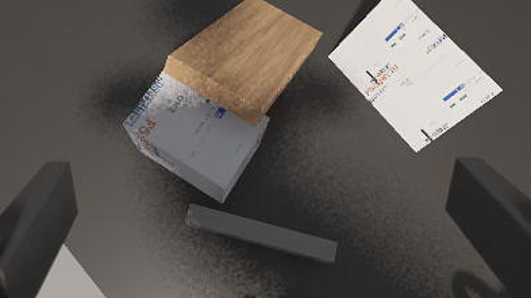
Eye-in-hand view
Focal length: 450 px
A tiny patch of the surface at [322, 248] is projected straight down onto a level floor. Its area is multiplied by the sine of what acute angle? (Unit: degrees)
around 90°

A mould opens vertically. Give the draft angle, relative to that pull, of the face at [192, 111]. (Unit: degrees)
around 90°

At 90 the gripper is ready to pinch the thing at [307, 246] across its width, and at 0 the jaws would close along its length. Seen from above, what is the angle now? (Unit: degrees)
around 15°

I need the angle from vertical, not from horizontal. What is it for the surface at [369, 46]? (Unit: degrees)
around 38°

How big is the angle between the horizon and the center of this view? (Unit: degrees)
around 74°

